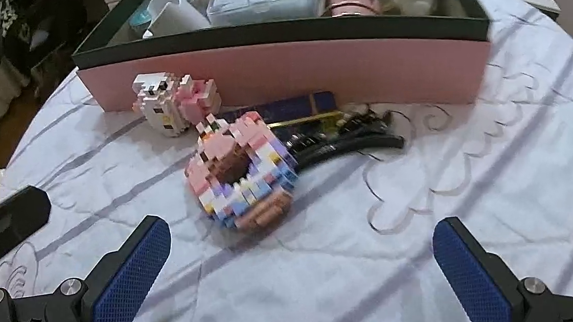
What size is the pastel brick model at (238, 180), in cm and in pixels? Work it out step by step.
Actual span ≈ 5.7 cm
Edge pixels: (228, 226), (255, 112)
Span in pixels = √((255 - 228)² + (226 - 112)²) = 117 px
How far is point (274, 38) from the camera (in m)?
0.163
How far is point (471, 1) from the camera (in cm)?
15.7
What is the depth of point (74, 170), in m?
0.187
